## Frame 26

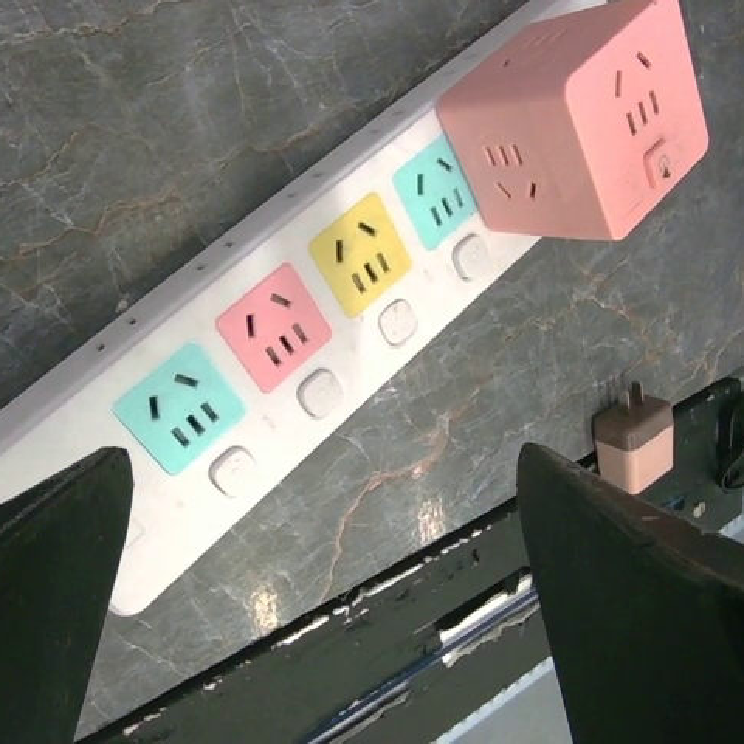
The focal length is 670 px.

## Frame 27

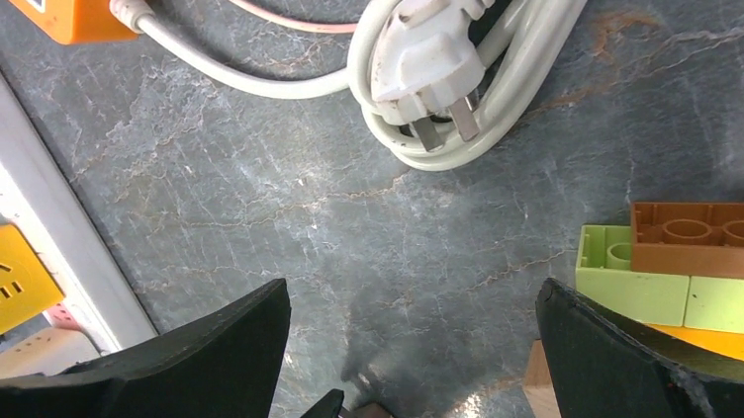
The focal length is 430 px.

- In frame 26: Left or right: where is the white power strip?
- left
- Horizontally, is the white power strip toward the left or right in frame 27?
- left
